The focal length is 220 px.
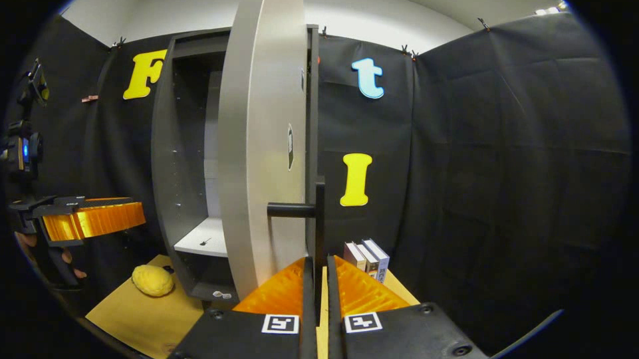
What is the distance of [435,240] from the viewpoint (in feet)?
2.86

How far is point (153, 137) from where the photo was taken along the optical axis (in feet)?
1.25

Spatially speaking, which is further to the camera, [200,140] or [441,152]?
[441,152]

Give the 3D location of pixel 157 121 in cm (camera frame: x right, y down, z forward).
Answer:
(-38.7, -14.6, 38.7)

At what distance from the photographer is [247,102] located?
0.09 metres

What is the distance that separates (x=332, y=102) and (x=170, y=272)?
3.715 ft

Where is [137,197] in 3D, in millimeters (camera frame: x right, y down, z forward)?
(-850, 124, 737)

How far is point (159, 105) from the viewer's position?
0.38 meters

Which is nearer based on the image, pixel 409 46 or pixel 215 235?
pixel 215 235

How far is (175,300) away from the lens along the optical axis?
50.4 cm

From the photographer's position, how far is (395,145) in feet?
3.36

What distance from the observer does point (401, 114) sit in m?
1.01

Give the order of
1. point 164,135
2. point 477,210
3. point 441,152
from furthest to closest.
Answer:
point 441,152 > point 477,210 > point 164,135

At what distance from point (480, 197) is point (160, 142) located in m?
1.05

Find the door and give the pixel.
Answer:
(260, 136)

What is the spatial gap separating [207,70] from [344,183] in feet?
2.64

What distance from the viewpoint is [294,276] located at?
113 mm

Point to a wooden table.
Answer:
[141, 323]
